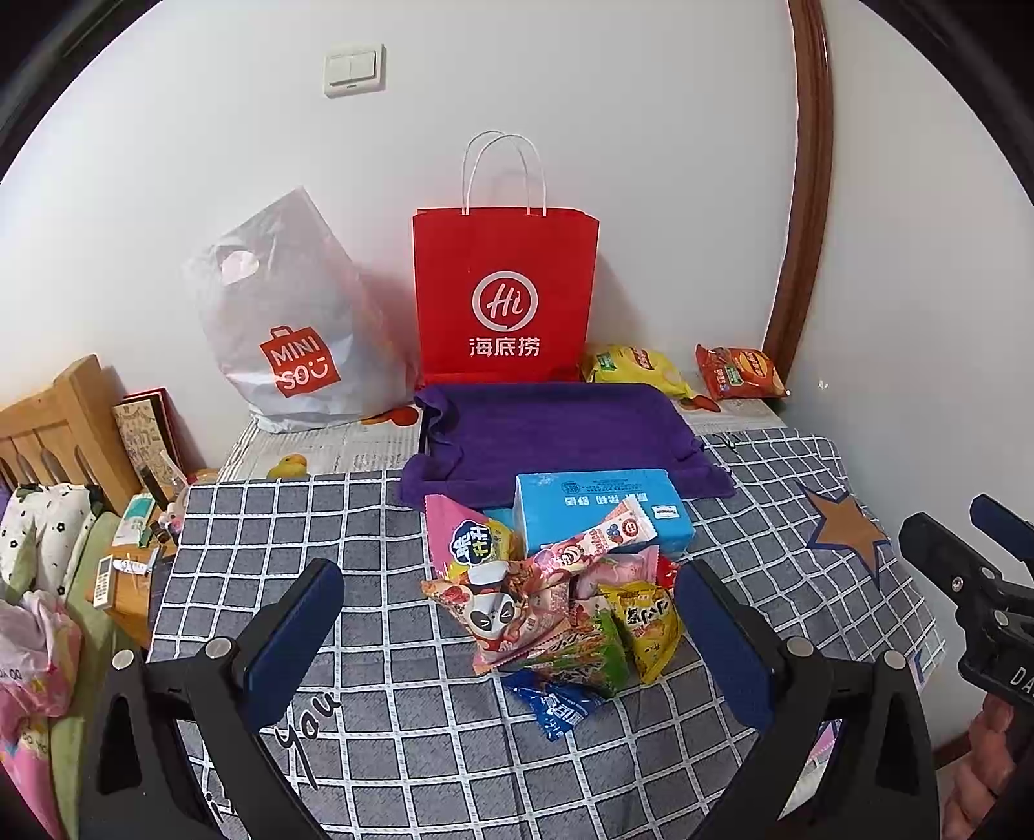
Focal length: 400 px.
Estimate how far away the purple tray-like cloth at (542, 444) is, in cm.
49.6
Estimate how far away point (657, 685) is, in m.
0.258
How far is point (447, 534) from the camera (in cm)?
31.2
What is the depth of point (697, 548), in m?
0.374
